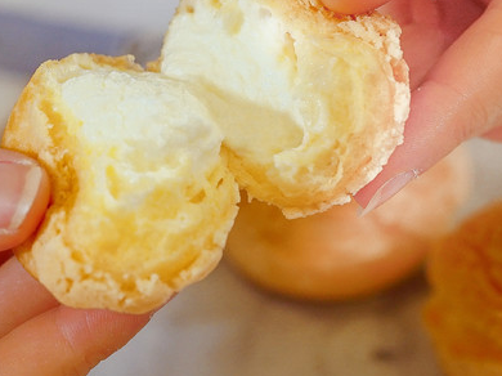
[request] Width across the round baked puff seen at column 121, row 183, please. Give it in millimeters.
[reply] 54 mm
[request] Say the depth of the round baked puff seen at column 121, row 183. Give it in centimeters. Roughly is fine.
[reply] 28 cm
